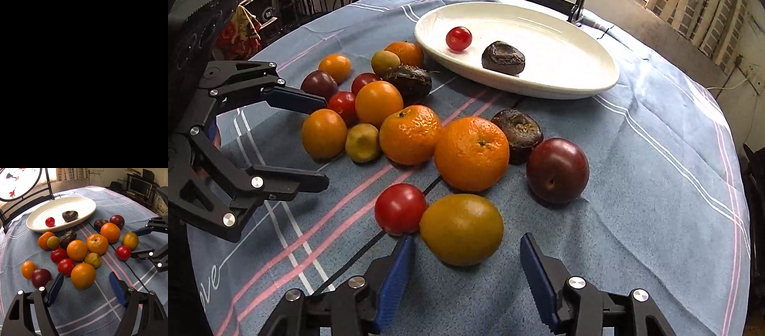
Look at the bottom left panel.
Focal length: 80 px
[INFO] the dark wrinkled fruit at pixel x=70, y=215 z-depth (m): 0.20
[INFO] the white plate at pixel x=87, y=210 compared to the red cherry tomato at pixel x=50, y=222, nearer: red cherry tomato
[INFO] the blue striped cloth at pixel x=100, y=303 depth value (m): 0.10
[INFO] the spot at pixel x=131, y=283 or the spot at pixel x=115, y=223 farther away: spot at pixel x=115, y=223
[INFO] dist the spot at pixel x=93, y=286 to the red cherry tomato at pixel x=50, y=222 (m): 0.19
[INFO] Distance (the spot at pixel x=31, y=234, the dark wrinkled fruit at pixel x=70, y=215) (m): 0.14
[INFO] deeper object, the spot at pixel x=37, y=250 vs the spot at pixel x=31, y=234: spot at pixel x=31, y=234
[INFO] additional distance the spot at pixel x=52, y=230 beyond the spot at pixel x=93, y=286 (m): 0.05
